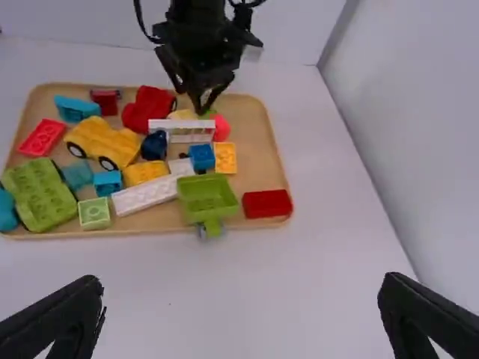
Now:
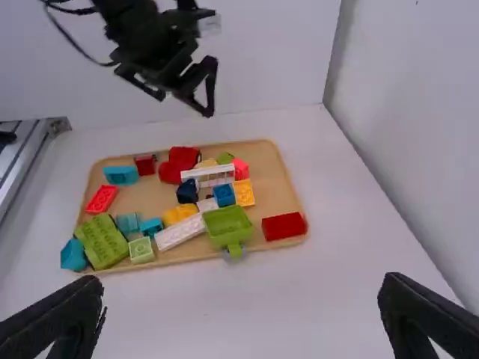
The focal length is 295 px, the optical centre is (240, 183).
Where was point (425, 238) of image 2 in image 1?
[403, 234]
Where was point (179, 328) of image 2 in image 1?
[136, 314]
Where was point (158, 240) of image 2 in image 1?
[116, 202]
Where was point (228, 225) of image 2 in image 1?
[206, 195]
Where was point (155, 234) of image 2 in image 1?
[112, 194]
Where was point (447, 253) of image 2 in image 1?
[424, 252]
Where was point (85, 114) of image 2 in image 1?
[23, 16]
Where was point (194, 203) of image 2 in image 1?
[165, 162]
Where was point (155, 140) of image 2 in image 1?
[119, 73]
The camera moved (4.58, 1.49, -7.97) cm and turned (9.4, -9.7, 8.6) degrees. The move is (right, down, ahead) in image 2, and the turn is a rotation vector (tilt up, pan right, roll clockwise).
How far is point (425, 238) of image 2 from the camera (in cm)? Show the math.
Same point in image 1: (403, 234)
Lens distortion: small
Without the rotation = (403, 234) rotated by (-9.4, 9.7, -8.6) degrees = (495, 262)
Parallax in x = 495 - 425 = 70 px
Pixels from centre = 495 - 240 = 255 px
Depth = (focal length · move right - pixels from centre · move ahead) / parallax = (295 · 4.58 - 255 · (-7.97)) / 70 = (1351.1 - (-2032.35)) / 70 = 3383.45 / 70 = 48.3 cm
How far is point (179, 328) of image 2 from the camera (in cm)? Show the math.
Same point in image 1: (136, 314)
Lens distortion: small
Without the rotation = (136, 314) rotated by (-9.4, 9.7, -8.6) degrees = (208, 382)
Parallax in y = 382 - 328 = 54 px
Pixels from centre = 382 - 183 = 199 px
Depth = (focal length · move down - pixels from centre · move ahead) / parallax = (295 · 1.49 - 199 · (-7.97)) / 54 = (439.55 - (-1586.03)) / 54 = 2025.58 / 54 = 37.5 cm
